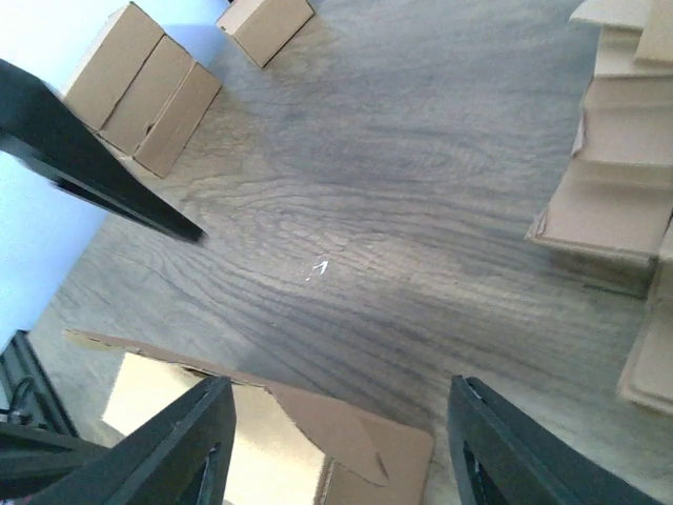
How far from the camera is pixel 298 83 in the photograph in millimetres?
518

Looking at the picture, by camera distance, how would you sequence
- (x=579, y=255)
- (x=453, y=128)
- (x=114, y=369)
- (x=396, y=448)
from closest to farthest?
(x=396, y=448) → (x=579, y=255) → (x=453, y=128) → (x=114, y=369)

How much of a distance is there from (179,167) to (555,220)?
0.53 m

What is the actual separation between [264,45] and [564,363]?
0.55m

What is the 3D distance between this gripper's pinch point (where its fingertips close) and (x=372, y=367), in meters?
0.19

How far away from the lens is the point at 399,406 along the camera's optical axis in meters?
0.25

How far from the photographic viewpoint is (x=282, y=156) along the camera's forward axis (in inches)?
18.10

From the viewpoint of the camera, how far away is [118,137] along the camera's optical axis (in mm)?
565

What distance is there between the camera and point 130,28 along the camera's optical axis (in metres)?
0.55

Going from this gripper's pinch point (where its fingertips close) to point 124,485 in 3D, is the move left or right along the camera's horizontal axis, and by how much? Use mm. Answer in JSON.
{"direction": "left", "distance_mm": 30}

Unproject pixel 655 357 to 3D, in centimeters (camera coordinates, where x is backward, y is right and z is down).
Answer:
(-17.1, 13.6, 4.4)

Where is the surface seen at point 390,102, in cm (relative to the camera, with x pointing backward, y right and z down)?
(-39.6, 5.4, -14.5)

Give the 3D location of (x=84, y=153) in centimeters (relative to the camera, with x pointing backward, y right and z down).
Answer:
(-13.2, -8.1, -3.2)

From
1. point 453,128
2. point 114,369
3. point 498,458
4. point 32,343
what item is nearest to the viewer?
point 498,458

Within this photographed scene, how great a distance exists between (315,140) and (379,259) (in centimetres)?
18.3

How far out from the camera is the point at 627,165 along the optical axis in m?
0.21

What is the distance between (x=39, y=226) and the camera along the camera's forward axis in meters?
0.66

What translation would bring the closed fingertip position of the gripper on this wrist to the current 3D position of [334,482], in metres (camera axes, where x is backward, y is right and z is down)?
(-0.065, -0.001, 0.056)

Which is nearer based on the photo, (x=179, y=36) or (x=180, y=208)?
(x=180, y=208)

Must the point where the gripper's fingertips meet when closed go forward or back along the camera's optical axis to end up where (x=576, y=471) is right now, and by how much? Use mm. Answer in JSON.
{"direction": "back", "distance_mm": 40}

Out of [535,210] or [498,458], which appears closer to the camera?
[498,458]

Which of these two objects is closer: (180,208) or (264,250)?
(264,250)

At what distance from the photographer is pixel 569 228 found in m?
0.22

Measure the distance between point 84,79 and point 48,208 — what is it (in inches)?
9.95

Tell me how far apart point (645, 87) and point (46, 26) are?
76.8 centimetres

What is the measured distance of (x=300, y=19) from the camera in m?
0.58

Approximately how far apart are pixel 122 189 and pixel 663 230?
0.782 ft
